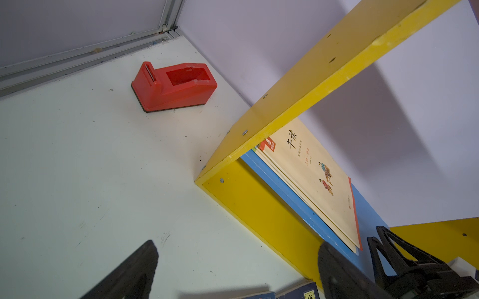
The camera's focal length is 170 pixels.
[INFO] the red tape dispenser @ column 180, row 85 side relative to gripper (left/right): left
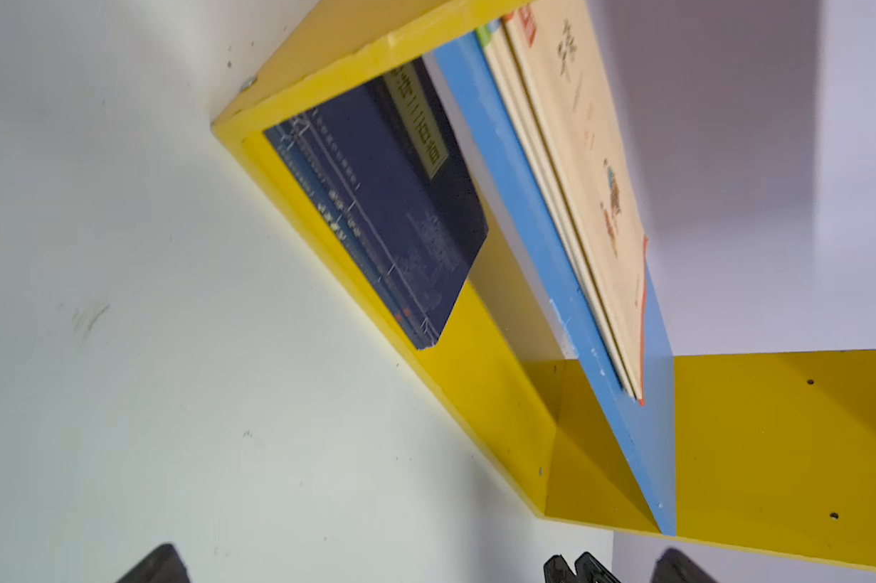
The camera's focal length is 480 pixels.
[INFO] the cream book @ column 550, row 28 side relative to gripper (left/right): right
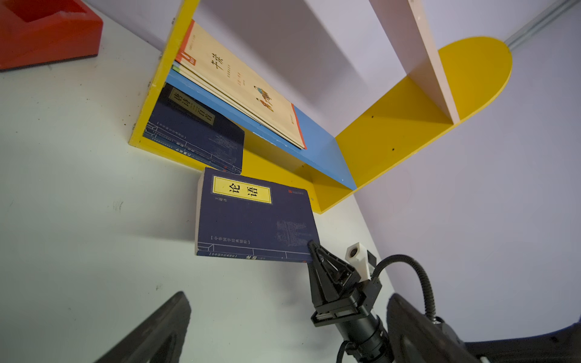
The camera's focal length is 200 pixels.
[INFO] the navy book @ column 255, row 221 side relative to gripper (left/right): left
